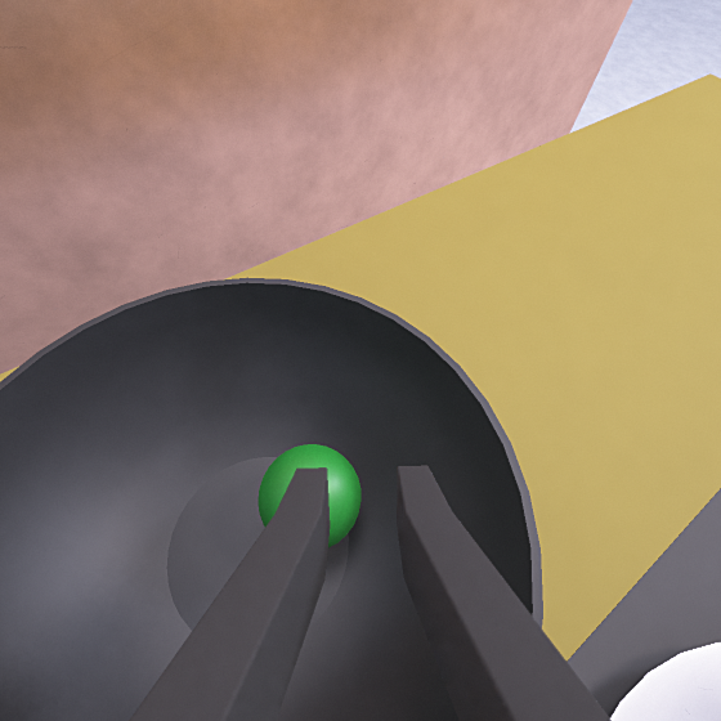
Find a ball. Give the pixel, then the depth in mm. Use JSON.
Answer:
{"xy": [339, 486], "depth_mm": 157}

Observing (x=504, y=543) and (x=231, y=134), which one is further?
(x=231, y=134)

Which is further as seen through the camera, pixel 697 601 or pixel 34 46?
pixel 34 46

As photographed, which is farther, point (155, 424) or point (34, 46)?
point (34, 46)

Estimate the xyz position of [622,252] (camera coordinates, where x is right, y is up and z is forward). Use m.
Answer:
(0.193, 0.079, 0.299)

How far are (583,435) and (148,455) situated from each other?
8.76 inches

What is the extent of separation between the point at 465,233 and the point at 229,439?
220mm

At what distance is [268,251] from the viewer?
455 mm

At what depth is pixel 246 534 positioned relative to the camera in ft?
0.60

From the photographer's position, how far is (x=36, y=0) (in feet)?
0.73

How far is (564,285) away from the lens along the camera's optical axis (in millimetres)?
279

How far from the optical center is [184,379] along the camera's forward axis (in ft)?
0.64

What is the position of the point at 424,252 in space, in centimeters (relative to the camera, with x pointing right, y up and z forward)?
(4.6, 7.7, 29.1)

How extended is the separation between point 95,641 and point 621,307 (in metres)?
0.33

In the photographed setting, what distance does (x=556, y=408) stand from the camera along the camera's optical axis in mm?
229

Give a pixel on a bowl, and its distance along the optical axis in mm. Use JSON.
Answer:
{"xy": [179, 475], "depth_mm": 194}

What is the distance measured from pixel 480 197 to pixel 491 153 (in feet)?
0.95

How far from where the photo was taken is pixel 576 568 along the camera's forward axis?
0.19m

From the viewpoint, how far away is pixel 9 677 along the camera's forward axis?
0.13 metres
